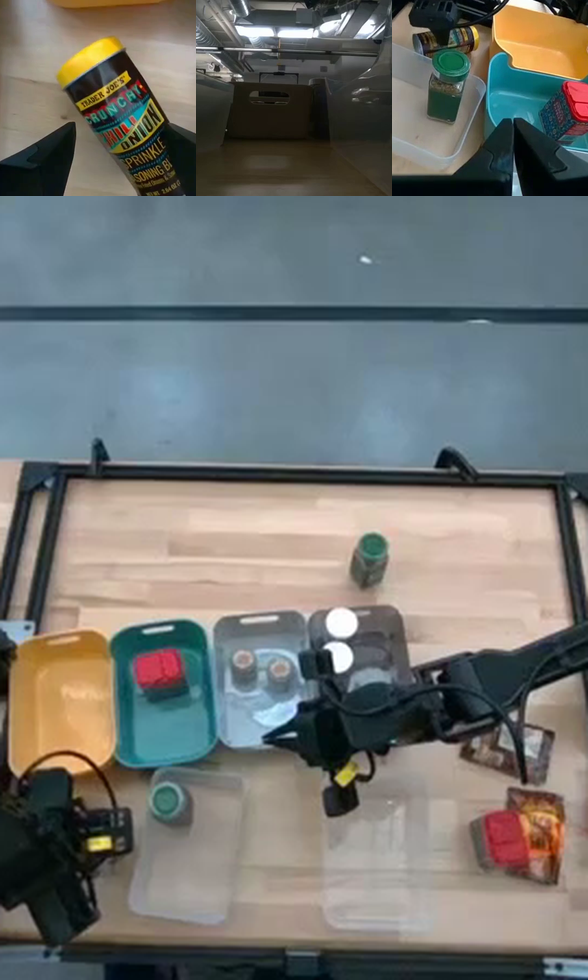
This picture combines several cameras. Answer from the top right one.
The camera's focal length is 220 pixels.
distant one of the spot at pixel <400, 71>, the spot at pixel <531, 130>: spot at pixel <400, 71>
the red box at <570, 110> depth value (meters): 0.303
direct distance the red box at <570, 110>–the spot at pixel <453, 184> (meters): 0.292
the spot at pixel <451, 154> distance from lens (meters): 0.308
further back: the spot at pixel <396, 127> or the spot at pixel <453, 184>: spot at pixel <396, 127>
